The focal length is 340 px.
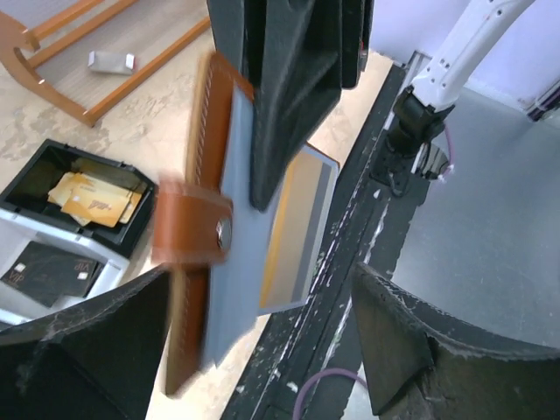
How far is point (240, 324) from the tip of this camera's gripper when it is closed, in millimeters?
25

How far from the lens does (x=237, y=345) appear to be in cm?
48.3

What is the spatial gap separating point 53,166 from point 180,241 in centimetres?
54.5

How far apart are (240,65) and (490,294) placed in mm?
595

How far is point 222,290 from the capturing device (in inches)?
4.68

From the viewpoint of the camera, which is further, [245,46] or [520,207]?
[520,207]

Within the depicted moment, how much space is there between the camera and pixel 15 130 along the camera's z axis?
22.96 inches

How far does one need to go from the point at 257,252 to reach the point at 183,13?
802 mm

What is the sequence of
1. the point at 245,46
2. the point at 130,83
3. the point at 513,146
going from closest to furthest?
the point at 245,46 < the point at 130,83 < the point at 513,146

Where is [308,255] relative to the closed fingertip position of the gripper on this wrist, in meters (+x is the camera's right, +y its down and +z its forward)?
(0.023, 0.000, 0.057)

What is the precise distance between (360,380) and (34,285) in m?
0.471

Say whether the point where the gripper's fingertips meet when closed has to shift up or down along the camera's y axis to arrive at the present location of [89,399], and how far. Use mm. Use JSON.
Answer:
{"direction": "down", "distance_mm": 19}

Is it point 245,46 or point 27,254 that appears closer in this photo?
point 245,46

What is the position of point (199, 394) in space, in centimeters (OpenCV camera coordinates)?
(-11.4, 24.2, 45.1)

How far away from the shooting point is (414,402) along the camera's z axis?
0.264ft

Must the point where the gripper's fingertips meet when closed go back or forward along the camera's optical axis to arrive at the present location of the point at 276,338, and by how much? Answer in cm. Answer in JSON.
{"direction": "forward", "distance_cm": 34.6}

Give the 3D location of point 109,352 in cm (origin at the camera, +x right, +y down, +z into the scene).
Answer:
(-4.6, 3.6, 8.8)

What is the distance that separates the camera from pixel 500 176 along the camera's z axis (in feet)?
2.220

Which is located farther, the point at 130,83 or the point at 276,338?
the point at 130,83

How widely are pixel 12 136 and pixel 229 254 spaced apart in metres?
0.654

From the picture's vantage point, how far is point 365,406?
465 mm

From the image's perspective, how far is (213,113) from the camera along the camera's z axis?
0.336 feet

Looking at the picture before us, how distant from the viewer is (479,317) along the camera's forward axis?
542mm

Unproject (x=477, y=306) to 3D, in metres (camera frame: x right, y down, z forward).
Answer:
(0.314, 0.152, 0.549)

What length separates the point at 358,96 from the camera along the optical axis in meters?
0.729

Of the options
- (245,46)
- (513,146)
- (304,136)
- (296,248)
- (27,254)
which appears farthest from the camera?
(513,146)
